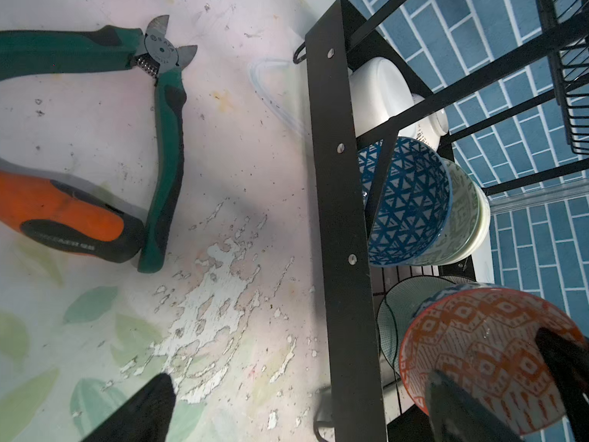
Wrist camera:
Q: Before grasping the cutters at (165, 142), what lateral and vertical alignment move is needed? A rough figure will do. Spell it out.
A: left by nine centimetres / up by six centimetres
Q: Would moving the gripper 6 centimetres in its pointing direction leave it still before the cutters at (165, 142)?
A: yes
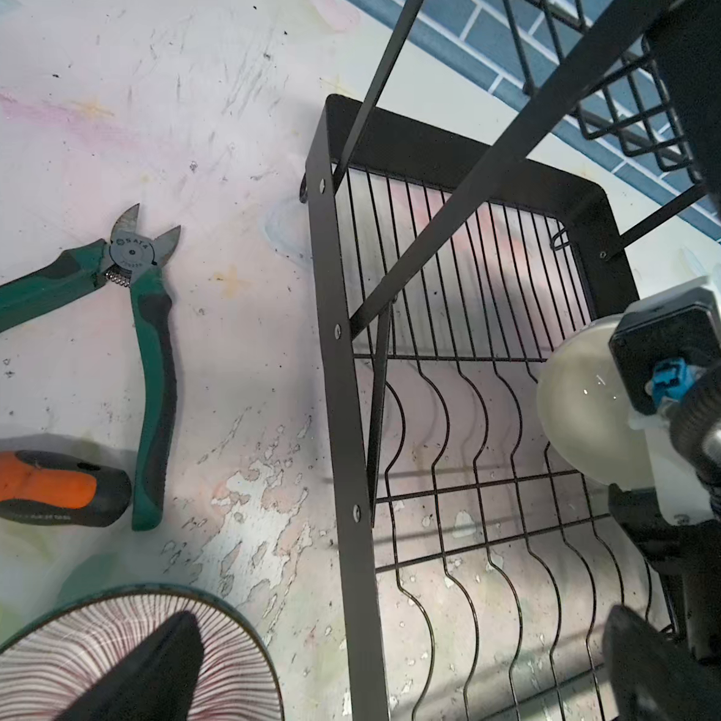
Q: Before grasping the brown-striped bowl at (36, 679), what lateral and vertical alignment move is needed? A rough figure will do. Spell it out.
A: left by fourteen centimetres / down by eight centimetres
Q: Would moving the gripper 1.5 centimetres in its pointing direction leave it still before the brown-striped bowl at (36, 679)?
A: yes
